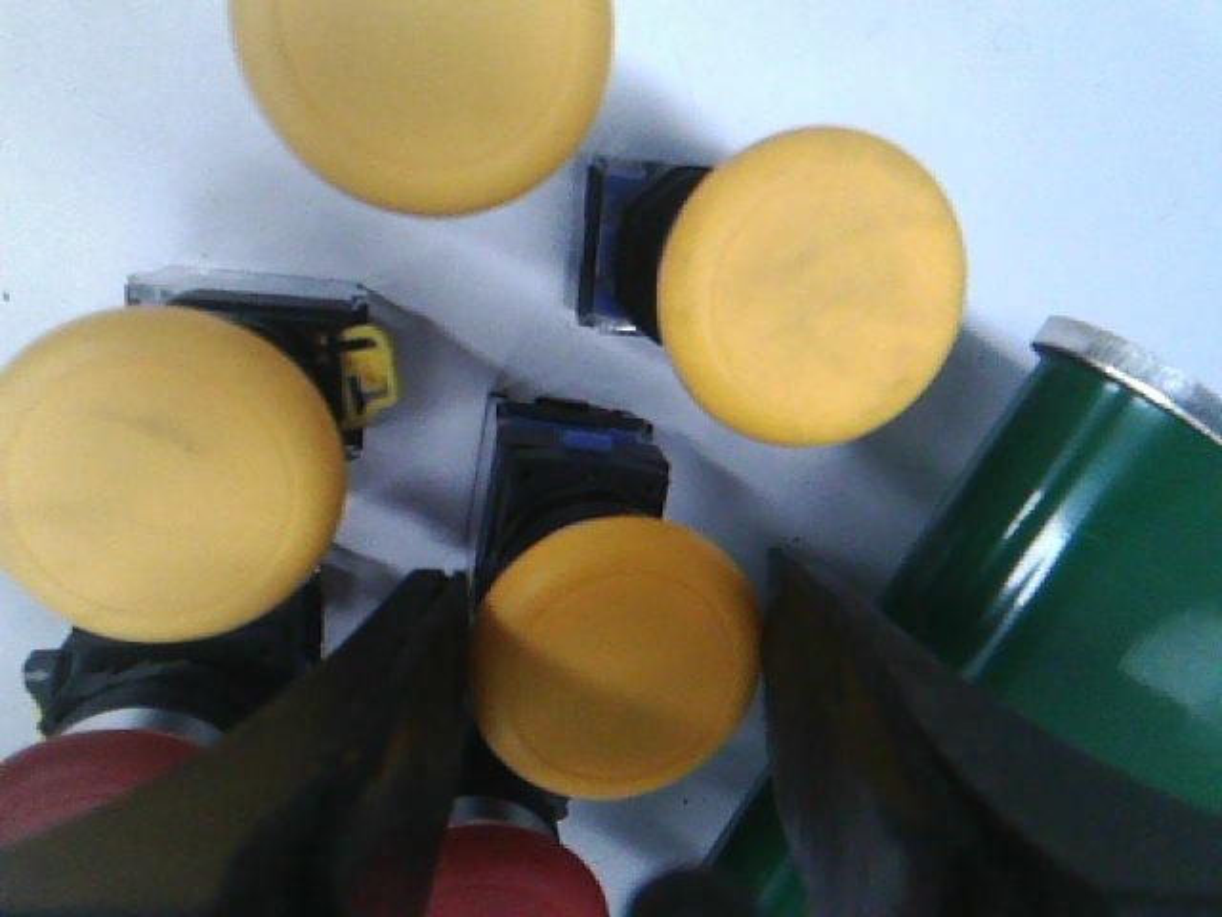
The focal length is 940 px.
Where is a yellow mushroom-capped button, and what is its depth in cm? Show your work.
Position in the image: (812, 276)
Edge pixels: (812, 128), (812, 444)
Apparent span = 444 - 128 = 316 px
Actual span ≈ 3.8 cm
Distance from the camera = focal length · actual span / apparent span = 940 · 3.8 / 316 = 11.3 cm
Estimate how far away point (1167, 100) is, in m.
0.20
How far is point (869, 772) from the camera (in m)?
0.08
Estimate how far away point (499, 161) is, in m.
0.10
